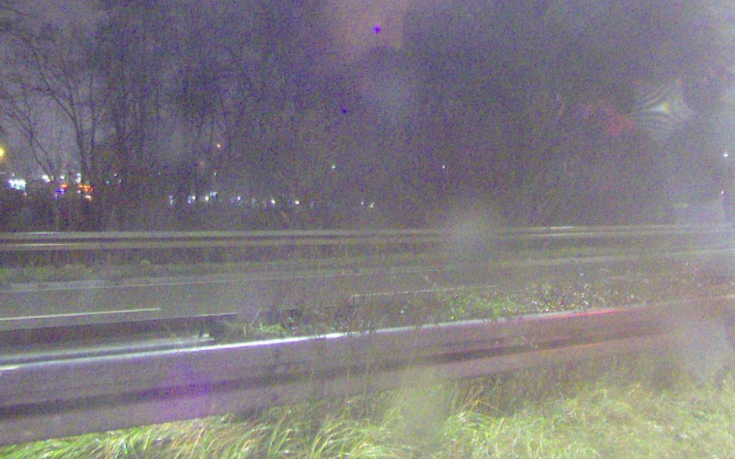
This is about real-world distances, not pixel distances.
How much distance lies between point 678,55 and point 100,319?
35.4 meters

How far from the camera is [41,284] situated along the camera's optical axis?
1246 centimetres

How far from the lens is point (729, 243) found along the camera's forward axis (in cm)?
2637

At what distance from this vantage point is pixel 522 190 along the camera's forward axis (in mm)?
27212

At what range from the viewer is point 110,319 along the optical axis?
836cm

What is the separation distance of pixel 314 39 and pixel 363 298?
39.7m

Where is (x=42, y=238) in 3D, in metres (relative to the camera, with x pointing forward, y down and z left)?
(12.94, 0.15, 5.62)

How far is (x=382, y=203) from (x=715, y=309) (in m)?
17.0

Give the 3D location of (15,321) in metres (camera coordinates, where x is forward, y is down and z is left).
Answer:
(8.03, 0.95, 3.77)

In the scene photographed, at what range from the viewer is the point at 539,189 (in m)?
24.2

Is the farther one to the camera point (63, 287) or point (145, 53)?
point (145, 53)

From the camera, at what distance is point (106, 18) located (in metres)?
38.7

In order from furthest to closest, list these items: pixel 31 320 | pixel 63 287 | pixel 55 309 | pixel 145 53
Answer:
pixel 145 53 > pixel 63 287 > pixel 55 309 > pixel 31 320

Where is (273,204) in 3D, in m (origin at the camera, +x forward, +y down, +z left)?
(21.79, -0.70, 2.72)

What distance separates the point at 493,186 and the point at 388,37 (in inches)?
1368

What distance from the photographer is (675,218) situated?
99.1 feet

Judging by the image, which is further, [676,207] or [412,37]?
[412,37]

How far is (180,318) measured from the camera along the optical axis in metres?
8.45

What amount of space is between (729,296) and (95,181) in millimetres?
14865

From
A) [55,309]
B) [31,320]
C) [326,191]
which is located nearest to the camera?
[31,320]

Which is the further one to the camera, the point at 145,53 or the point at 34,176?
the point at 145,53

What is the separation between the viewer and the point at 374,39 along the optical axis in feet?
174

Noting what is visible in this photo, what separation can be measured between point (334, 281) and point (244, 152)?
1913 cm
